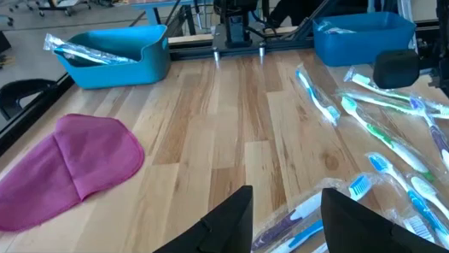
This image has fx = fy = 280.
Would the hand remain short of the blue-and-white toothbrush at 379,161 following a 10 cm forward move along its axis? -> yes
Looking at the gripper, is the magenta cloth at 87,157 off to its left or its right? -> left
Is the blue-and-white toothbrush at 379,161 located at the right of the gripper, in this picture? -> yes
Tell me the along-axis distance from the gripper's tips to the magenta cloth at 87,157. (in centimetres) No need to be exact. Digits only. -> 26
